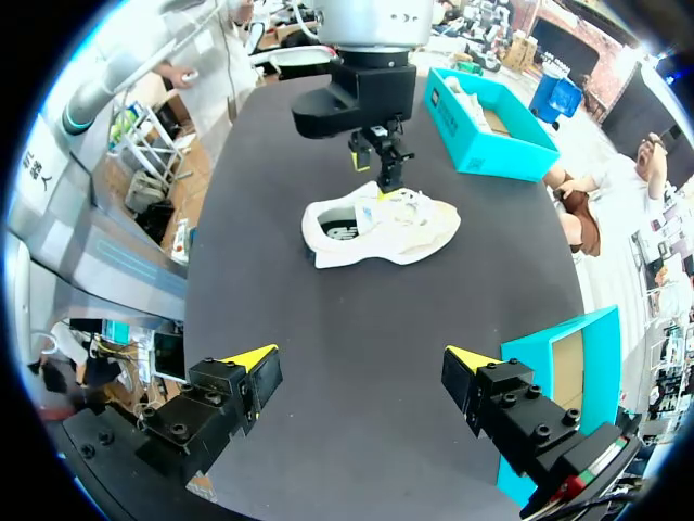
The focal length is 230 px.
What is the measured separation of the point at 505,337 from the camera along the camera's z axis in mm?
375

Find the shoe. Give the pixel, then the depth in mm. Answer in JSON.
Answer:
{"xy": [381, 228], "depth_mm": 325}

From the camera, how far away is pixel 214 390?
0.198 ft

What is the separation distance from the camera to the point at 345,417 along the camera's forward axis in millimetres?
330

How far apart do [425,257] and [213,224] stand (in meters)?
0.476

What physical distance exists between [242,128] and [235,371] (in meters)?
0.764

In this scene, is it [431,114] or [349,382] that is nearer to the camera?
[349,382]

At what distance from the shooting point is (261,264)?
416 mm

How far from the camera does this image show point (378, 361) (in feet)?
1.194

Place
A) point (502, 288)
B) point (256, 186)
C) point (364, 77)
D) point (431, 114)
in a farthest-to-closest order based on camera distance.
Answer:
point (431, 114) > point (256, 186) > point (502, 288) > point (364, 77)

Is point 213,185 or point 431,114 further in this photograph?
point 431,114

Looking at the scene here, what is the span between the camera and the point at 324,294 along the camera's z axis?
0.400 m

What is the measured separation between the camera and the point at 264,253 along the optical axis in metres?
0.423

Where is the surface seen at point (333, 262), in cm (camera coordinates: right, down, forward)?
(-5.0, -0.9, 40.1)

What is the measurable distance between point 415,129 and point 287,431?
2.538 ft

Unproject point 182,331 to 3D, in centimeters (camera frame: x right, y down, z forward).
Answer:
(-81.8, 29.4, 77.4)

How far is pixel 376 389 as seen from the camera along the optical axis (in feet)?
1.143

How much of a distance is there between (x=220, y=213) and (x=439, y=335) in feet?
1.767
